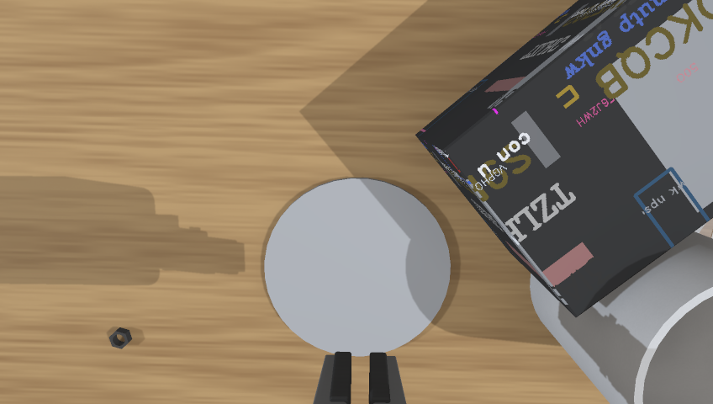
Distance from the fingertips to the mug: ten centimetres.
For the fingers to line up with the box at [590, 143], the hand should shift eight centimetres right.
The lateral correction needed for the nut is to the left.
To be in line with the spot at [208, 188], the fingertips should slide eight centimetres left.
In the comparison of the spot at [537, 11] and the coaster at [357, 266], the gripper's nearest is the coaster.
